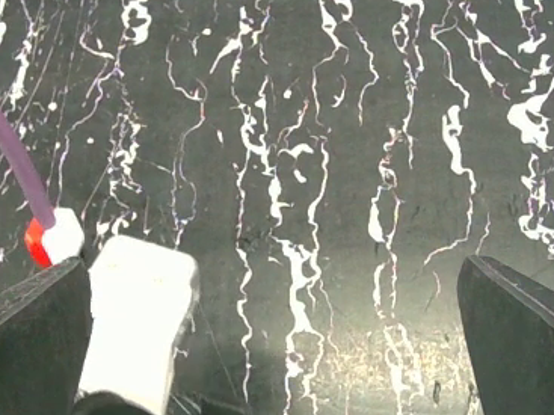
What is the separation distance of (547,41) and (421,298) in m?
0.21

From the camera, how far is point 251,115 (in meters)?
0.49

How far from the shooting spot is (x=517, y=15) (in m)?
0.48

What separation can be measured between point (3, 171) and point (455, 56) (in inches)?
13.98

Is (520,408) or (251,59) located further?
(251,59)

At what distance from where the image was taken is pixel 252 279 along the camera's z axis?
0.45 m

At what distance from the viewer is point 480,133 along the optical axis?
45.6cm

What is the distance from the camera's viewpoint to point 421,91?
47.5cm

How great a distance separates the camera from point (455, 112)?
0.46 meters

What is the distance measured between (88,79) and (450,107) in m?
0.28

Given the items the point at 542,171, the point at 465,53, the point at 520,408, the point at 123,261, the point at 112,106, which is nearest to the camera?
the point at 520,408

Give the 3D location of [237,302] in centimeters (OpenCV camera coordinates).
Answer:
(-2.6, 6.3, 44.2)

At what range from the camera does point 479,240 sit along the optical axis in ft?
1.41

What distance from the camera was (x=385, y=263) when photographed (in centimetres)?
43.5

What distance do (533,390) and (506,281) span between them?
0.02 m

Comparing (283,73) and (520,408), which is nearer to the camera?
(520,408)

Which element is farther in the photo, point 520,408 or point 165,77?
point 165,77

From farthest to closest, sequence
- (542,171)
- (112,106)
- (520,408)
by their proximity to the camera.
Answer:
(112,106) > (542,171) > (520,408)

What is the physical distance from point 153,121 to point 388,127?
0.586ft

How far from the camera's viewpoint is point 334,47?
499 millimetres

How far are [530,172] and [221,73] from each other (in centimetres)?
24.0

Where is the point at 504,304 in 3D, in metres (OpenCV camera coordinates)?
(0.041, 0.017, 0.119)

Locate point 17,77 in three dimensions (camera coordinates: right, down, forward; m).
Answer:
(-0.214, -0.108, 0.539)
